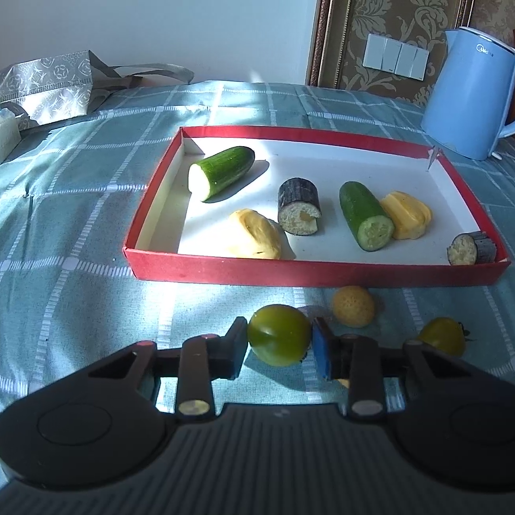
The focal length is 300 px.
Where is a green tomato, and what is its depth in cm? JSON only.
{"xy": [279, 335], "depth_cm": 13.6}
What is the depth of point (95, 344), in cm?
15.6
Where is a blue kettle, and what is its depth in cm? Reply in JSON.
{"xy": [475, 93], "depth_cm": 36.5}
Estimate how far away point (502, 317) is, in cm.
20.6
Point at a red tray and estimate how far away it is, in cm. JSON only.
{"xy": [314, 273], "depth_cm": 19.5}
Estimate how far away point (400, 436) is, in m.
0.048
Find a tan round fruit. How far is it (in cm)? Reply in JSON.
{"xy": [353, 305], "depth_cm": 17.9}
